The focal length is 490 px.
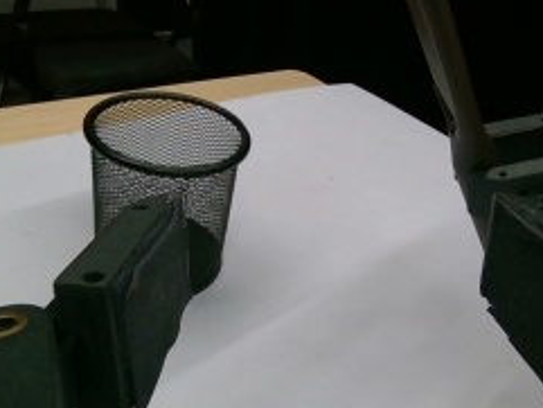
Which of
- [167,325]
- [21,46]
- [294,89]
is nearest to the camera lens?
[167,325]

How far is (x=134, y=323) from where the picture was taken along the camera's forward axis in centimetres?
7.8

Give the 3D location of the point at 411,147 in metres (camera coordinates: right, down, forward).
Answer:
(0.160, -0.064, 0.551)

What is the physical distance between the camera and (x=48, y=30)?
1.155 meters

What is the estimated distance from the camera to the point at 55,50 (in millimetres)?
1080

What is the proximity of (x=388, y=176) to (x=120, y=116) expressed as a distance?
282mm

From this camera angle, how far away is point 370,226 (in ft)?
1.346

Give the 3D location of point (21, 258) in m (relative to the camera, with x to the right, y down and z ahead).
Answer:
(-0.154, 0.034, 0.312)

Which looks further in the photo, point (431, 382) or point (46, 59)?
point (46, 59)

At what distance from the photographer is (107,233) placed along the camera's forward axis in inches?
3.43

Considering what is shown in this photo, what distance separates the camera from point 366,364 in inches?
11.48

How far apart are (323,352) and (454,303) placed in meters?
0.121

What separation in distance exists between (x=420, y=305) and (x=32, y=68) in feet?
3.087

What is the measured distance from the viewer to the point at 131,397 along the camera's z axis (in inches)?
3.10

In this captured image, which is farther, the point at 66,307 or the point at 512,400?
the point at 512,400

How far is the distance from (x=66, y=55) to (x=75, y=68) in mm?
68

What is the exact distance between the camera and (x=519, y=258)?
0.284 ft

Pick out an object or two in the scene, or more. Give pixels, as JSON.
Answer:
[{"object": "mesh cup", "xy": [165, 183]}]
